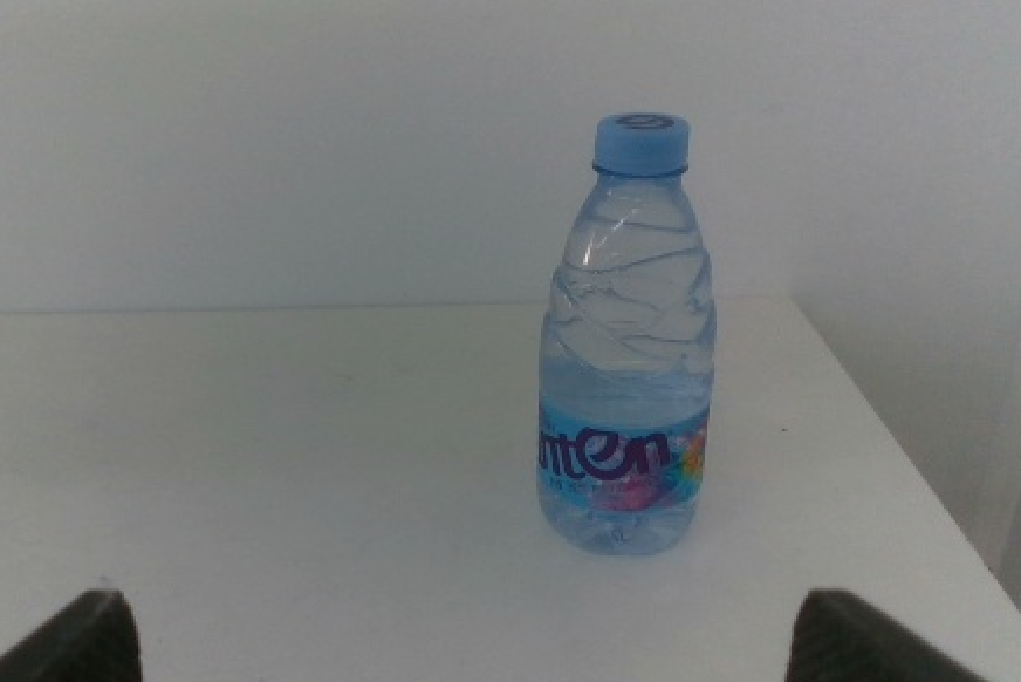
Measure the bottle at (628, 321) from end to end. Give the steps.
True span ≈ 16.5 cm
Edges: (615, 554), (641, 114)
Apparent span = √((641 - 615)² + (554 - 114)²) = 441 px
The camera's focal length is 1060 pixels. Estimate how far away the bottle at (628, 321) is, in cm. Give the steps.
Depth = focal length · true span / apparent span = 1060 · 16.5 / 441 = 39.7 cm
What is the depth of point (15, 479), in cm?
47.2
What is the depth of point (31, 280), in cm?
64.2
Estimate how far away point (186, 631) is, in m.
0.38
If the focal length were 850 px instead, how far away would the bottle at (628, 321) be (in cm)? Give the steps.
Depth = focal length · true span / apparent span = 850 · 16.5 / 441 = 31.8 cm
